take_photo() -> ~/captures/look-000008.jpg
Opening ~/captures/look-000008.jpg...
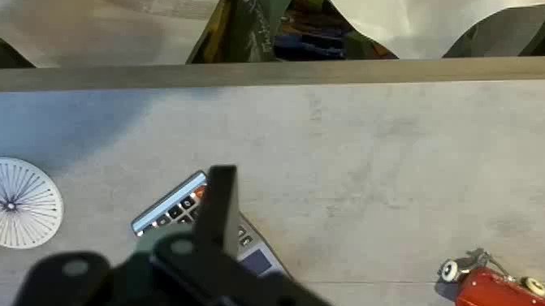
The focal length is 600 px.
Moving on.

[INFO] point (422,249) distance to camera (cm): 61
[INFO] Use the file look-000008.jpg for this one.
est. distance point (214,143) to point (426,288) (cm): 27
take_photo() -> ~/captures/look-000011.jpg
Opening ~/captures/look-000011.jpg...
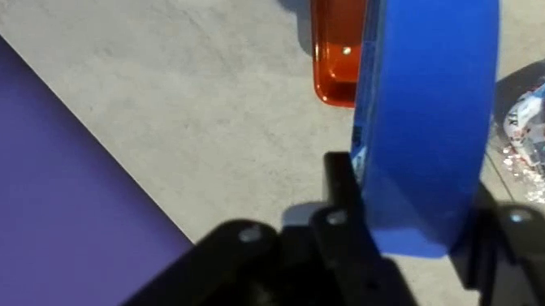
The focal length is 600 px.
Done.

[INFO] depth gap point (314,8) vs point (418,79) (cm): 12
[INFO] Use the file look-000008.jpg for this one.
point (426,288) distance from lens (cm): 63
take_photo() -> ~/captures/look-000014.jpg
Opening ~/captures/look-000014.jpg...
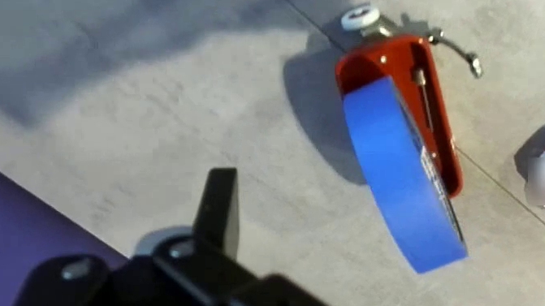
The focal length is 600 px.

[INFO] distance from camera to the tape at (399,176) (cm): 25
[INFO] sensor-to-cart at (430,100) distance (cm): 32
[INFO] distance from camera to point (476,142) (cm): 36
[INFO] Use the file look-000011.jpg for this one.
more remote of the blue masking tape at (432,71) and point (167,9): point (167,9)
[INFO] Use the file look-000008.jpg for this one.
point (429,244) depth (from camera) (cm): 61
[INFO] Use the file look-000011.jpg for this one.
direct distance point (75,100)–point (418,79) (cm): 30
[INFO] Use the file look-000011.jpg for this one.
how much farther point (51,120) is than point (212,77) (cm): 5
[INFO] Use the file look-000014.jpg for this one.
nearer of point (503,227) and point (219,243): point (219,243)
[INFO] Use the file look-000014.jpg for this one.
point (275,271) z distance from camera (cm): 43
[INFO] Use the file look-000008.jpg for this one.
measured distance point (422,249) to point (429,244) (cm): 1
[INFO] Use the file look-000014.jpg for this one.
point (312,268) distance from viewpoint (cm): 42
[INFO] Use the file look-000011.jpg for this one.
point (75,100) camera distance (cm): 38
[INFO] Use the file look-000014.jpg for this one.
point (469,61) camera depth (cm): 33
